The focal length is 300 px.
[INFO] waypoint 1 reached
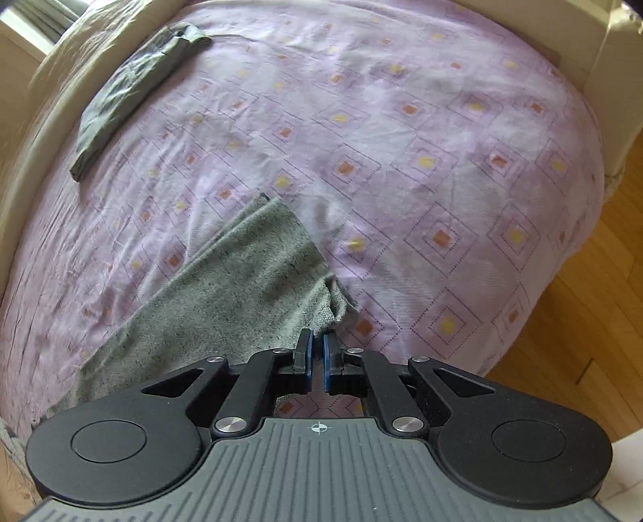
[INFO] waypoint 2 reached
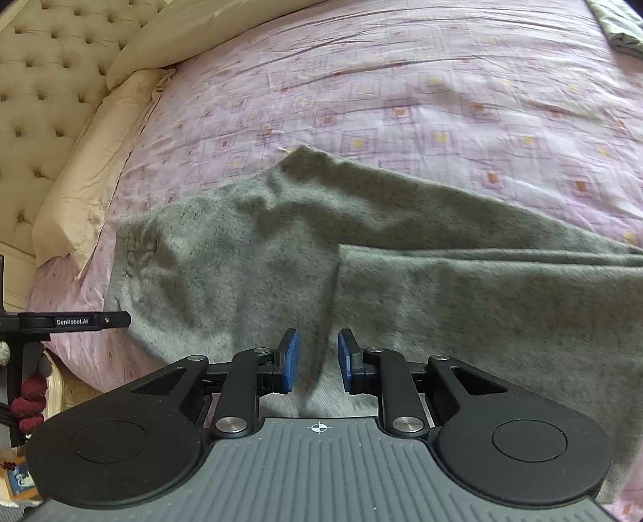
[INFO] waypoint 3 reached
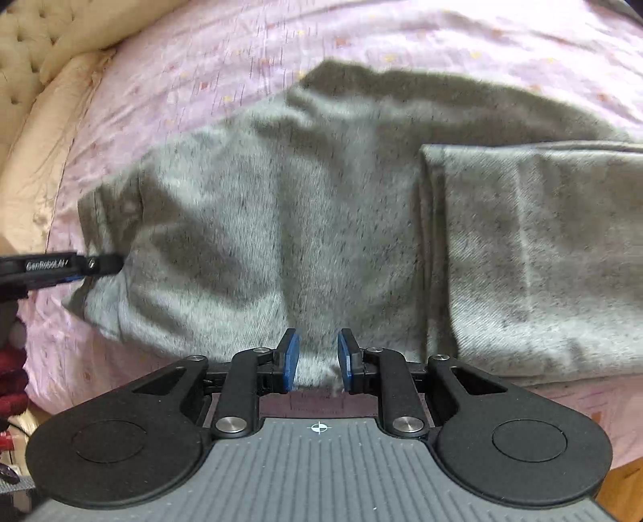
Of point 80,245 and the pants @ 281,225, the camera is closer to the pants @ 281,225.
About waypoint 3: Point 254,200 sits 20cm from the camera.
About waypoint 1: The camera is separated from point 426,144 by 21cm.
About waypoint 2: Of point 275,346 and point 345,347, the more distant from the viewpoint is point 275,346.
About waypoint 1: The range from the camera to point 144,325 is 22cm.
